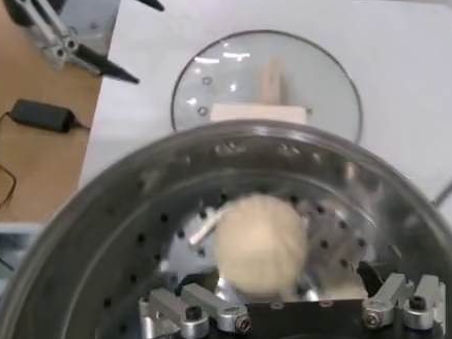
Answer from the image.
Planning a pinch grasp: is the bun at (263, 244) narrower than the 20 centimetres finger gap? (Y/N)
Y.

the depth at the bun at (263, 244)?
About 240 millimetres from the camera.

